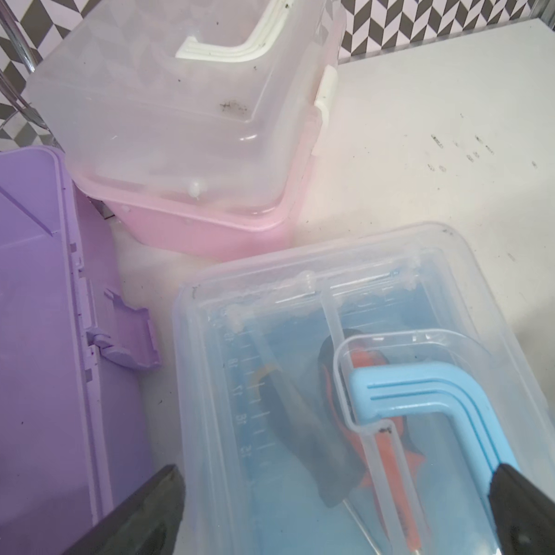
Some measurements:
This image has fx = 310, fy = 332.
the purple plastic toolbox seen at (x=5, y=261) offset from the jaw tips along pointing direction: 19.1 centimeters
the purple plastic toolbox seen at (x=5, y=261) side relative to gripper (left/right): left
